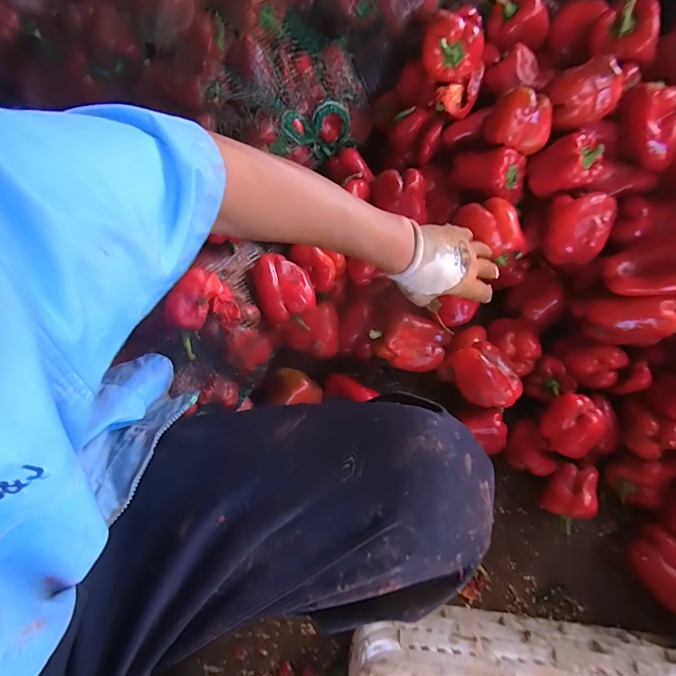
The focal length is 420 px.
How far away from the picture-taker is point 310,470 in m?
0.277

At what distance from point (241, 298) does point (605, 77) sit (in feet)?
1.934

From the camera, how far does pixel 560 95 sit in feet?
1.929

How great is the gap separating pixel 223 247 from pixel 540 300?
51.0 cm

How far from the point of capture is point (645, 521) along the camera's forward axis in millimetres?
585

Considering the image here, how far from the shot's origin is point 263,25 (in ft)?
2.277

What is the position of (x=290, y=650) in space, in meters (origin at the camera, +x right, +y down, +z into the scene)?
(-0.067, 0.437, 0.585)

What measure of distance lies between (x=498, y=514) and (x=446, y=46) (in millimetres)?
723

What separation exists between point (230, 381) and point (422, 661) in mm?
390

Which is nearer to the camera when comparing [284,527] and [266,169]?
[284,527]

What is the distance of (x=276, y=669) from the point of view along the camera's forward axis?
1.890 ft

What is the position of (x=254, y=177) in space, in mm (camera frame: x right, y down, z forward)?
(-67, -128, 335)

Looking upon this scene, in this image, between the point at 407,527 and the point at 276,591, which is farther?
the point at 276,591

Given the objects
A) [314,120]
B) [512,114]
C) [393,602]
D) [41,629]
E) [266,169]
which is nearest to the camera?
[41,629]

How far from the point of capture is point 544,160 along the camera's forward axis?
610mm

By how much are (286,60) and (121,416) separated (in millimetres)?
599

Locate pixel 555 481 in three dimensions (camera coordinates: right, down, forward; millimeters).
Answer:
(339, 224, 652)

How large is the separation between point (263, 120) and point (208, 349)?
34.8 cm

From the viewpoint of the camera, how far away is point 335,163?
2.251 ft

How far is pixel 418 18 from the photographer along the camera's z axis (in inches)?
27.58

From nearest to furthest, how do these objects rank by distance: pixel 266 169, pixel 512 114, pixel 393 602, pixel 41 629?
pixel 41 629 → pixel 393 602 → pixel 266 169 → pixel 512 114

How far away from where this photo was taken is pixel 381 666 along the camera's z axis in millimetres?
351

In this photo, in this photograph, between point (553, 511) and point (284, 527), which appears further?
point (553, 511)
